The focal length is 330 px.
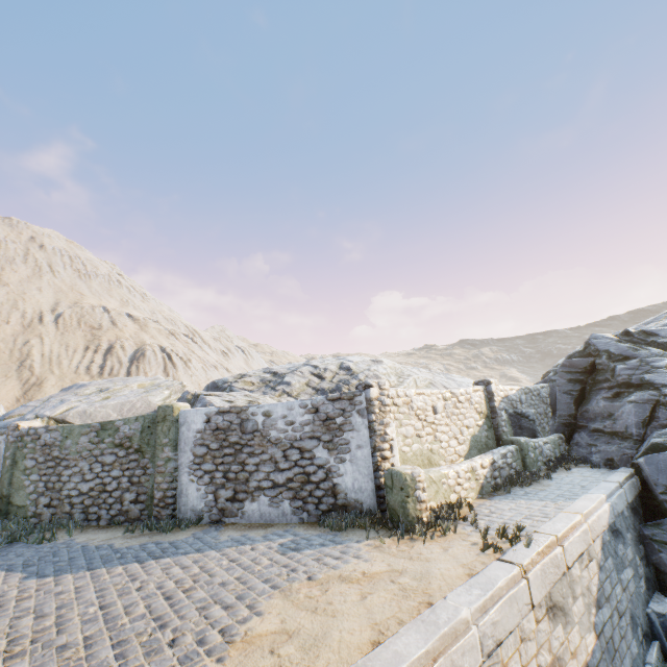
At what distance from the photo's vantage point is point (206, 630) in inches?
164

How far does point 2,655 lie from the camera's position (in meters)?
4.05

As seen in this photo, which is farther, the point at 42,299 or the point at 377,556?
the point at 42,299

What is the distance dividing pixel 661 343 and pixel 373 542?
12.5 meters

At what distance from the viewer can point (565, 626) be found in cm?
512

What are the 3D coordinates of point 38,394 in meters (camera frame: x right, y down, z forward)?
(-28.27, 5.83, 31.91)

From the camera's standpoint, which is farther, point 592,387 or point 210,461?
point 592,387

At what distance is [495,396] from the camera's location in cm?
1195

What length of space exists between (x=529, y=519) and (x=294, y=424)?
559 cm

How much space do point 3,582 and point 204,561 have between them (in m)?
3.74

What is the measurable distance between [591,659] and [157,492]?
982 cm

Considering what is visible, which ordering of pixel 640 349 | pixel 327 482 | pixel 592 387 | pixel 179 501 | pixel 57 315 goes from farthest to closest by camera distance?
pixel 57 315
pixel 592 387
pixel 640 349
pixel 179 501
pixel 327 482

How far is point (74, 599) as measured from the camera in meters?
5.28

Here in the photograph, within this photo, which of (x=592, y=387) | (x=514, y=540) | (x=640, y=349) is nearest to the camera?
(x=514, y=540)

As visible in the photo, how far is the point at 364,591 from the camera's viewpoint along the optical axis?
15.5 ft

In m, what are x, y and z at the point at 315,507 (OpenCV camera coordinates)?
(-0.44, 4.23, 8.12)

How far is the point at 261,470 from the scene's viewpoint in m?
8.67

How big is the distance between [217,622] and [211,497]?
496cm

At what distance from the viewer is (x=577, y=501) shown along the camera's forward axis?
7324mm

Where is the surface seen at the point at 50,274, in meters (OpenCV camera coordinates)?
(-49.10, -10.22, 57.88)

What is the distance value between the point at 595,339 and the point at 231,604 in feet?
50.0

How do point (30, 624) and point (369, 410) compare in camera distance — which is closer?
point (30, 624)

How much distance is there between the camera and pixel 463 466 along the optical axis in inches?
343
